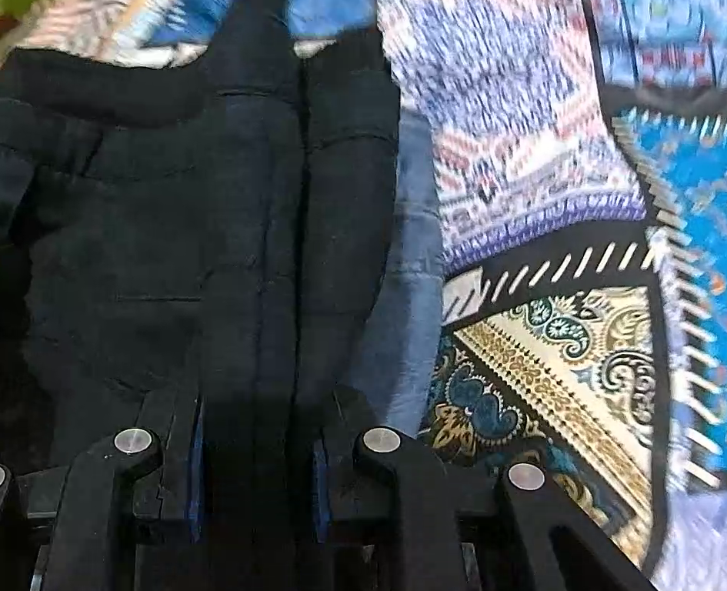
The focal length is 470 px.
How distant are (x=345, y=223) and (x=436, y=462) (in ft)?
0.215

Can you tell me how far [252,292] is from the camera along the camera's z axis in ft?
0.339

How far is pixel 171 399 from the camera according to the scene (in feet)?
0.296

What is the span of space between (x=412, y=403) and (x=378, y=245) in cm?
8.7

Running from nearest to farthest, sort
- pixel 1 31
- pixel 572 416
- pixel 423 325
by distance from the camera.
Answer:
pixel 572 416 → pixel 423 325 → pixel 1 31

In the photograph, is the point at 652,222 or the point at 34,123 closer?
the point at 34,123

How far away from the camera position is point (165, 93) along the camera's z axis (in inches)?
6.33

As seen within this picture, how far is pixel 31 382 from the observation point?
0.510 feet

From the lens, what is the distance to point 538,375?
156 millimetres

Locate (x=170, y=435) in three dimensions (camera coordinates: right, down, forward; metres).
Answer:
(-0.034, 0.027, 0.081)

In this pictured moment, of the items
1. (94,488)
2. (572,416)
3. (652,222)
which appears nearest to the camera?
(94,488)

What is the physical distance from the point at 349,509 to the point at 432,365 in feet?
0.424

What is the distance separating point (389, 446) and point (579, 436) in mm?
83

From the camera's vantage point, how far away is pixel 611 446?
0.412 ft

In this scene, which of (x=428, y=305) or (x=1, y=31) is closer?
(x=428, y=305)

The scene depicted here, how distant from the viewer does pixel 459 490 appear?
77 mm

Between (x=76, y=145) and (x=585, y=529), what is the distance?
0.194 meters

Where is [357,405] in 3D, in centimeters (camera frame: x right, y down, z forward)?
(-0.1, 2.3, 9.8)

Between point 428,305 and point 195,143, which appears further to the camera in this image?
point 428,305

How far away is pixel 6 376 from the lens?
0.501ft

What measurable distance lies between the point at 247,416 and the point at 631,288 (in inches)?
5.51

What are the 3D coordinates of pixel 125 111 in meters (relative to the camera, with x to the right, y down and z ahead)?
(-0.091, -0.071, 0.158)

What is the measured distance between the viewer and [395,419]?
184mm
